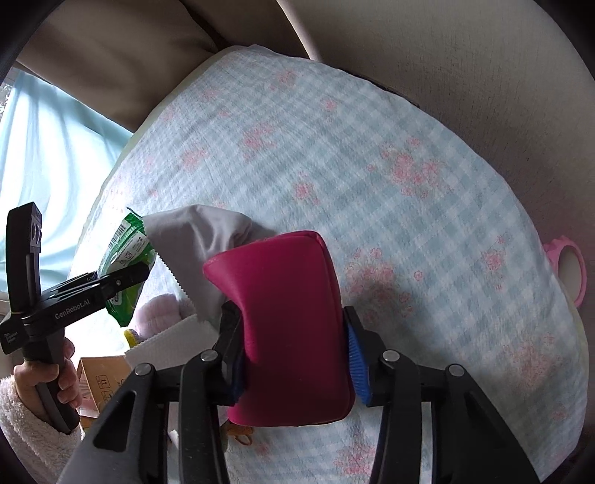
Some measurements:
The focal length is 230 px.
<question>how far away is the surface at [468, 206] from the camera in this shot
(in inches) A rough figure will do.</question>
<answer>5 inches</answer>
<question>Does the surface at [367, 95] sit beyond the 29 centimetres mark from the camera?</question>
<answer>no</answer>
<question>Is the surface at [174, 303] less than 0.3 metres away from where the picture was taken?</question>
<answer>yes</answer>
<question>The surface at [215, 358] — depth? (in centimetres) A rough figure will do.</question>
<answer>7 centimetres</answer>
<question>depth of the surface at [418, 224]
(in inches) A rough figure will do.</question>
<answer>6 inches</answer>
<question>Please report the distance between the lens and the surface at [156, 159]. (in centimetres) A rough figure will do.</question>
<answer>34 centimetres</answer>
